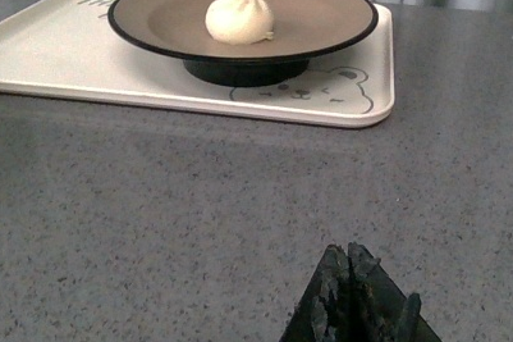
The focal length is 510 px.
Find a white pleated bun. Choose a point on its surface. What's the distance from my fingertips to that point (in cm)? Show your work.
Where the fingertips would meet: at (332, 257), depth ≈ 10.0 cm
White pleated bun: at (239, 18), depth ≈ 41.8 cm
Forward = object depth - fingertip depth = 41.8 - 10.0 = 31.8 cm
Right of the fingertips ≈ -5.1 cm
Down from the fingertips ≈ -12.5 cm
Distance = sqrt(forward^2 + right^2 + down^2) = sqrt(31.8^2 + (-5.1)^2 + (-12.5)^2) = 34.5 cm
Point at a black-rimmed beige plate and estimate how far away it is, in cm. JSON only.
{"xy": [317, 16], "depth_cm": 48.0}
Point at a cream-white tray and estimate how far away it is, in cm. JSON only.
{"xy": [50, 54], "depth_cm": 46.5}
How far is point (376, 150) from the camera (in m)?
0.345
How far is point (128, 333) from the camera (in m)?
0.216
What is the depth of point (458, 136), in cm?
36.5
